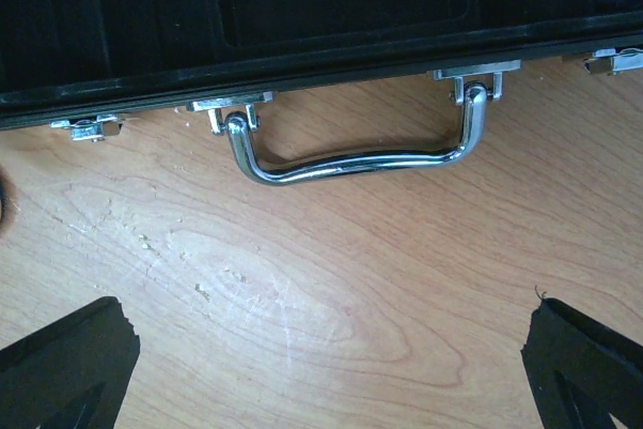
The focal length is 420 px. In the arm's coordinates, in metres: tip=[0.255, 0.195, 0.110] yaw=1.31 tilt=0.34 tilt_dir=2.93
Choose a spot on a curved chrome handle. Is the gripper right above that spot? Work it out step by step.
Curved chrome handle: at (357, 164)
Spot straight below the gripper: (333, 222)
Error right in the picture ≈ 0.010 m
Error up in the picture ≈ 0.028 m
Picture right, in the arm's axes = (cos(yaw), sin(yaw)) = (cos(1.31), sin(1.31)) = (0.258, 0.966)
Picture up, in the arm's axes = (-sin(yaw), cos(yaw)) = (-0.966, 0.258)
Move = error right × picture right + error up × picture up = 0.010 × (0.258, 0.966) + 0.028 × (-0.966, 0.258) = (-0.024, 0.017) m
Target = tip + move = (0.255, 0.195) + (-0.024, 0.017) = (0.231, 0.212) m
Length of the move = √((-0.024)² + 0.017²) = 0.029 m
Lined up (within 0.02 m)? 0.029 ≥ 0.02, so no
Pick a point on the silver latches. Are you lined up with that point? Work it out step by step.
Silver latches: at (88, 127)
Spot straight below the gripper: (333, 222)
Error right in the picture ≈ -0.097 m
Error up in the picture ≈ 0.043 m
Picture right, in the arm's axes = (cos(yaw), sin(yaw)) = (cos(1.31), sin(1.31)) = (0.258, 0.966)
Picture up, in the arm's axes = (-sin(yaw), cos(yaw)) = (-0.966, 0.258)
Move = error right × picture right + error up × picture up = -0.097 × (0.258, 0.966) + 0.043 × (-0.966, 0.258) = (-0.067, -0.083) m
Target = tip + move = (0.255, 0.195) + (-0.067, -0.083) = (0.188, 0.112) m
Length of the move = √((-0.067)² + (-0.083)²) = 0.107 m
Lined up (within 0.02 m)? 0.107 ≥ 0.02, so no
